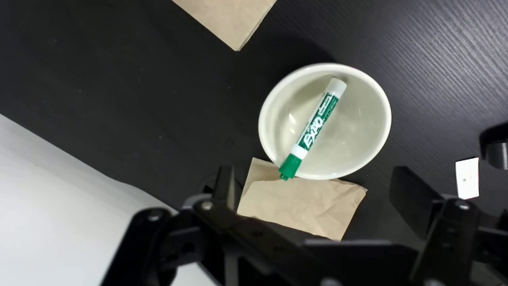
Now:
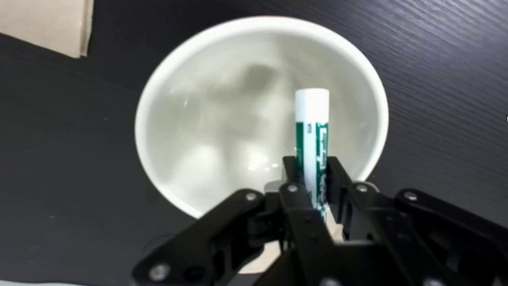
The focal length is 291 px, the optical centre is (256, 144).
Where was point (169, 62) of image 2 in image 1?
[301, 72]
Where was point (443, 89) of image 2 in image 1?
[423, 132]
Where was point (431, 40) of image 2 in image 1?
[424, 102]
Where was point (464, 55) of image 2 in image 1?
[439, 116]
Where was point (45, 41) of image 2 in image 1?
[224, 38]
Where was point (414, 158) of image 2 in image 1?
[395, 171]
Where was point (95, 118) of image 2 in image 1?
[225, 85]
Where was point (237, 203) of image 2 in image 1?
on the gripper
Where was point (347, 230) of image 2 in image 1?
on the gripper
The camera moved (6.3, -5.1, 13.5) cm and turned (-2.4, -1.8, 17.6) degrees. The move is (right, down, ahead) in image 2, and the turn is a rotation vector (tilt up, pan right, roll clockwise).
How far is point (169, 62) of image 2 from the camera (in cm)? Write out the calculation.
Same point in image 1: (301, 72)
Lens distortion: small
Without the rotation = (301, 72) rotated by (2.4, 1.8, -17.6) degrees = (285, 47)
Disparity in x = 285 − 169 = 116 px
Pixels from centre = 285 − 256 = 29 px
Depth = (focal length × move right − pixels from centre × move ahead) / disparity = (291 × 6.3 − 29 × 13.5) / 116 = (1833.3 − 391.5) / 116 = 1441.8 / 116 = 12.4 cm
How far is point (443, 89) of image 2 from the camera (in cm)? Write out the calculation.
Same point in image 1: (423, 132)
Lens distortion: small
Without the rotation = (423, 132) rotated by (2.4, 1.8, -17.6) degrees = (423, 67)
Disparity in y = 67 − 89 = -22 px
Pixels from centre = 67 − 144 = -77 px
Depth = (focal length × move down − pixels from centre × move ahead) / disparity = (291 × (-5.1) − (-77) × 13.5) / (-22) = (-1484.1 − (-1039.5)) / (-22) = -444.6 / (-22) = 20.2 cm
